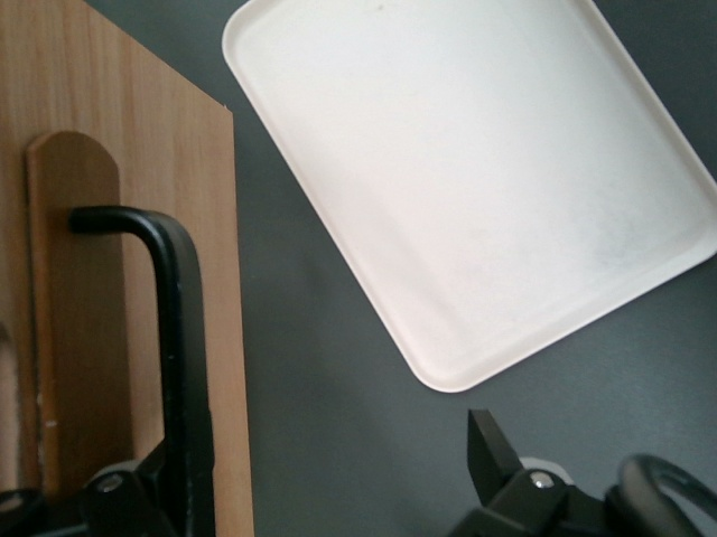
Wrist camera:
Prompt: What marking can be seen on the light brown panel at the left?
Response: Wood grain streaks

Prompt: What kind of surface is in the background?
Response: It is a plain, dark grey surface.

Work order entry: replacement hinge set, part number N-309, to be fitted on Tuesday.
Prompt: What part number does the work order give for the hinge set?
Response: The part number given is N-309.

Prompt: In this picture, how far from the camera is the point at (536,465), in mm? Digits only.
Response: 102

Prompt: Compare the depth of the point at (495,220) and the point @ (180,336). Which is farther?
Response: point at (495,220)

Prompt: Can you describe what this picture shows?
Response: A pale rectangular tray with rounded corners lies on a dark surface, with a wooden object with a black handle at the left and black gripper parts along the bottom edge.

